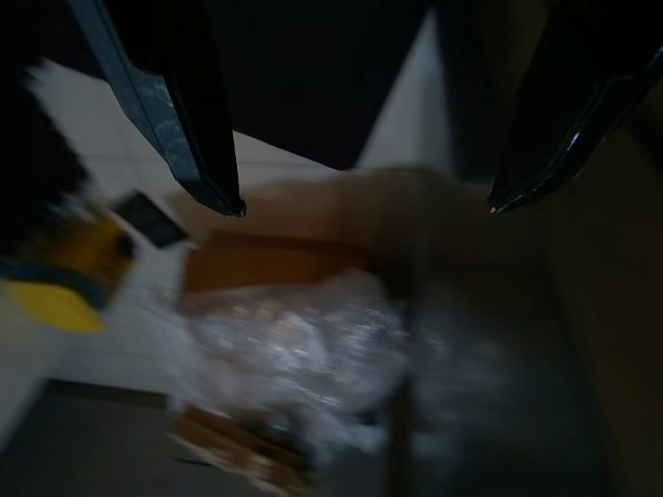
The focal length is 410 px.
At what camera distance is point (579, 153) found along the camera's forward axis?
3.14 inches

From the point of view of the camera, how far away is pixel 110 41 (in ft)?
0.20

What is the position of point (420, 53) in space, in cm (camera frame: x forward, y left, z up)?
(81.9, -18.5, 40.9)

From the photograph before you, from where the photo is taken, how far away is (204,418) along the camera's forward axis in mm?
939

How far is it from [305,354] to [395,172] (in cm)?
50.6

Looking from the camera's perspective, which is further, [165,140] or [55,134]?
[55,134]

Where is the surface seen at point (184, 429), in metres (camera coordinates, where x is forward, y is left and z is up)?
(0.928, 0.329, -0.398)

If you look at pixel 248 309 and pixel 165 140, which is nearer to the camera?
pixel 165 140

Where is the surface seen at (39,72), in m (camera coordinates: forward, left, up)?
(0.955, 0.681, 0.431)

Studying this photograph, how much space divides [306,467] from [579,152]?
103.5 centimetres

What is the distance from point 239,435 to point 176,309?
33.6 centimetres

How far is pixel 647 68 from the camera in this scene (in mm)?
64

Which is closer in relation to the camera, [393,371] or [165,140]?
[165,140]

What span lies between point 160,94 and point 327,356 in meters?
0.94

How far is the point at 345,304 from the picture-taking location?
3.069 feet

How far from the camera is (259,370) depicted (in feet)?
3.19

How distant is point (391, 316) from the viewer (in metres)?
0.93

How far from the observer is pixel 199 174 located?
85mm

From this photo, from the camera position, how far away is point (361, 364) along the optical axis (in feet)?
3.14

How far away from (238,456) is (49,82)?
0.99 metres
